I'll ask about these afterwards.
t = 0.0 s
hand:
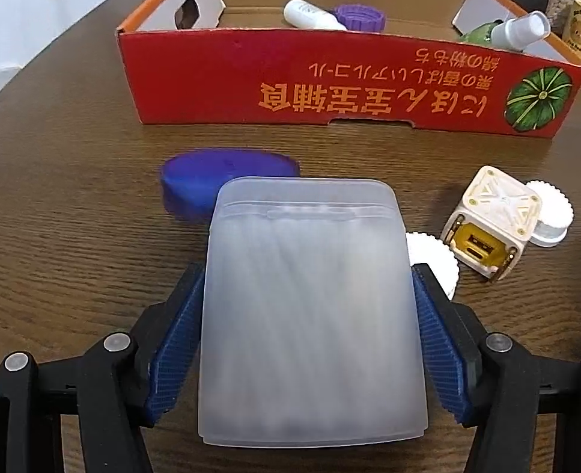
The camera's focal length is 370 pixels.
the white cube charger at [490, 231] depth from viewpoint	5.8 inches
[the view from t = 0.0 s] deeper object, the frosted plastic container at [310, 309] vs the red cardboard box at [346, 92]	the red cardboard box
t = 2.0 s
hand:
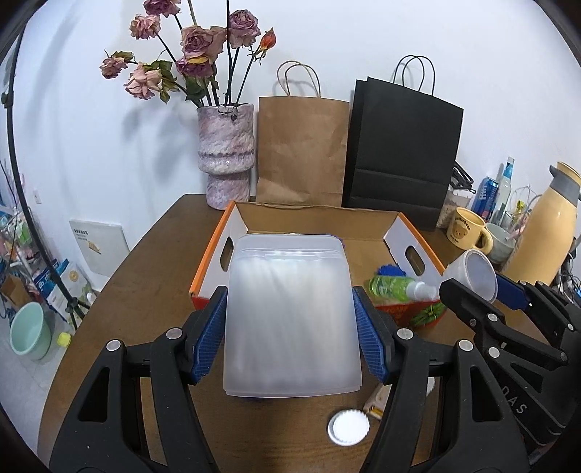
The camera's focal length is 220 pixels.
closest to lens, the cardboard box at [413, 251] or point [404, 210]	the cardboard box at [413, 251]
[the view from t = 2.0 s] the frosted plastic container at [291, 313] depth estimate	3.6 inches
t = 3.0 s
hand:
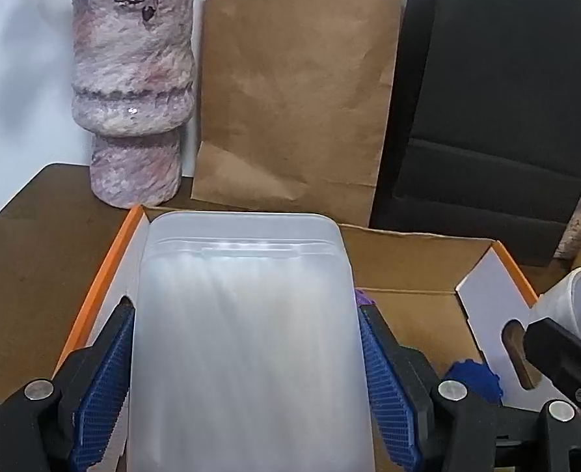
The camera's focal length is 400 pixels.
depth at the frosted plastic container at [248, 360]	3.7 inches
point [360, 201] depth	17.4 inches
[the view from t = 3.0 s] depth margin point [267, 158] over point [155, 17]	5.1 inches
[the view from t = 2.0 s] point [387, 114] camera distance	14.9 inches
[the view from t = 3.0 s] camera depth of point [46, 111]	17.7 inches
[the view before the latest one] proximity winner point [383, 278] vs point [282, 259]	point [282, 259]
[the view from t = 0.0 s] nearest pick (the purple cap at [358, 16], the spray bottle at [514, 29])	the spray bottle
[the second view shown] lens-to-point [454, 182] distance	17.3 inches
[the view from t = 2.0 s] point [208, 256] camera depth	10.3 inches
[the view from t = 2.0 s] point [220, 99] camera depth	18.2 inches
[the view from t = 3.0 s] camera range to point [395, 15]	13.8 inches
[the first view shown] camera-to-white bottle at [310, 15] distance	11.9 inches
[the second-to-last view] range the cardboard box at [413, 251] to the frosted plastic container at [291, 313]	12.9 inches
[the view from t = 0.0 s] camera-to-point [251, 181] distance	4.7 inches
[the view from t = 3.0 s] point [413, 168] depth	15.1 inches
